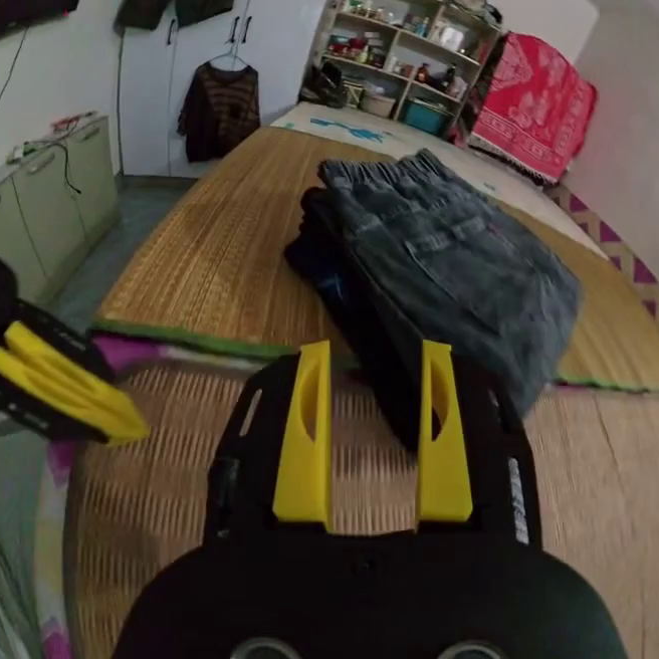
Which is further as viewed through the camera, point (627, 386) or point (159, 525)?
point (627, 386)

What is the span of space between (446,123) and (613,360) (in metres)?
2.440

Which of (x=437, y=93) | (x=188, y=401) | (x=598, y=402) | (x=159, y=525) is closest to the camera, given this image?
(x=159, y=525)

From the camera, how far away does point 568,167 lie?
5.793ft

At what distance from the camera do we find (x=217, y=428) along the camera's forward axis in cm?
30.9

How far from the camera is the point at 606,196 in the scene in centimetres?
141.8

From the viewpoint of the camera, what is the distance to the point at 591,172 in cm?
153.4

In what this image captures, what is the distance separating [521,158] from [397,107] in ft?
3.859

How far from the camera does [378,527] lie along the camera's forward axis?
0.273 m

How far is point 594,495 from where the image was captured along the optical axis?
0.318 m

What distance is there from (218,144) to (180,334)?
2273 mm

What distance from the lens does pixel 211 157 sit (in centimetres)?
203.5

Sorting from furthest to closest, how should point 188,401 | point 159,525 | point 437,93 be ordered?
point 437,93 > point 188,401 > point 159,525

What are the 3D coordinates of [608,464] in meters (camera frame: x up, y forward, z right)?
(-0.279, 0.364, 0.570)

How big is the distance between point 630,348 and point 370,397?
1.108m

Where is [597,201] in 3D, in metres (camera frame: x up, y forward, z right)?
(1.101, 1.513, 2.087)

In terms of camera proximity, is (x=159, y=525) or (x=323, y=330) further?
(x=323, y=330)

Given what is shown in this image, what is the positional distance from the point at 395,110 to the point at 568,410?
106.06 inches

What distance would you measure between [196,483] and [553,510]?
0.508 m

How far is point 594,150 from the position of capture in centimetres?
146.6

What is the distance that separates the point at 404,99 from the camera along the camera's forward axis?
2018 mm

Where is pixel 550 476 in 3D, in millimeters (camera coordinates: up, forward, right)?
(-242, 339, 356)

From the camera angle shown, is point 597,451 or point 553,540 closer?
point 553,540
